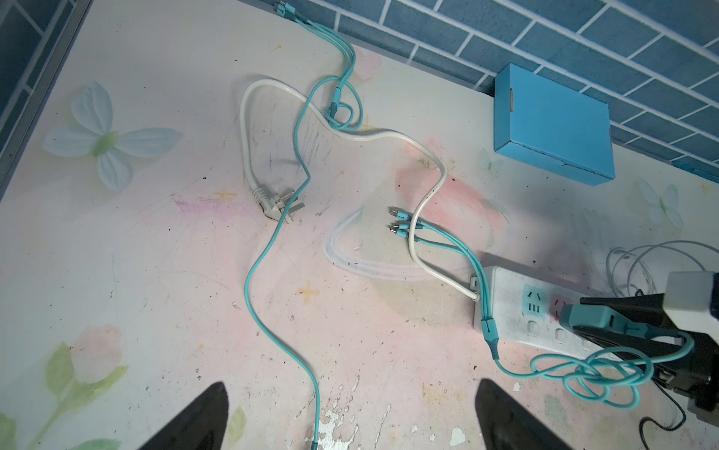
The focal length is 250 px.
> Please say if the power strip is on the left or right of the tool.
Right
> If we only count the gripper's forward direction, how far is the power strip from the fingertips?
179 mm
